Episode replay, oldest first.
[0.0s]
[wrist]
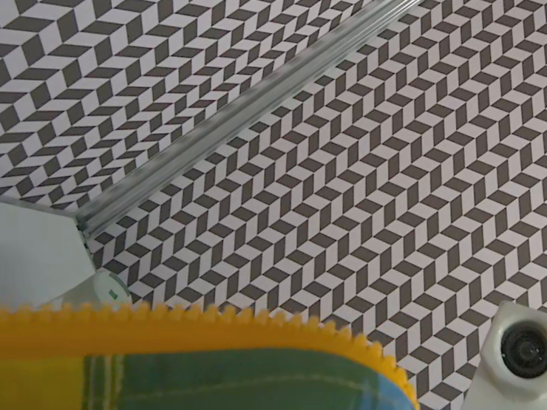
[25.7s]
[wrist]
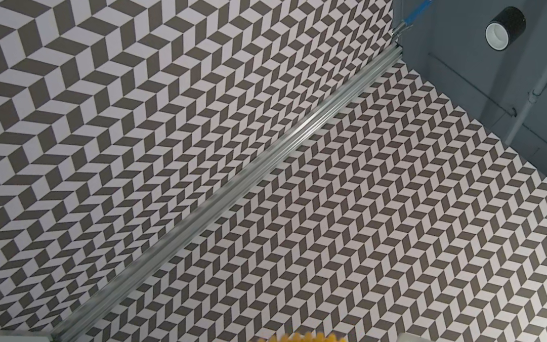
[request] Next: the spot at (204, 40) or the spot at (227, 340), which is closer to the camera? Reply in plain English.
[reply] The spot at (204, 40) is closer.
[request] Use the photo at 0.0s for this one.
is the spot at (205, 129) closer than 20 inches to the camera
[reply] no
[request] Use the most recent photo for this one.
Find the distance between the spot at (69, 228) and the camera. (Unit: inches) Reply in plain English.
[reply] It's roughly 25.1 inches from the lens.
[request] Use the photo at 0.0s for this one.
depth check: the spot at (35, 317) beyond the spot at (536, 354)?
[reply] no
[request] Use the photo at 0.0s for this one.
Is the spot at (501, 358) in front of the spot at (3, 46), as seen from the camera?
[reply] yes
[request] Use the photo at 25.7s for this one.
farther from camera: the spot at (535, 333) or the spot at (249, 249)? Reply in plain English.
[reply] That's the spot at (249, 249).
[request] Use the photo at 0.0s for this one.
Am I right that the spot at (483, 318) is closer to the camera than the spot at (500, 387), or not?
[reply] no
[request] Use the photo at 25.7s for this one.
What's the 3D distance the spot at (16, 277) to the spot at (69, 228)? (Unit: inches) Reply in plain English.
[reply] Estimated: 4.0 inches.
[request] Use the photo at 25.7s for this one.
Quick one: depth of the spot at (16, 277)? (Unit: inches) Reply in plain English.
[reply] Approximately 25.0 inches.
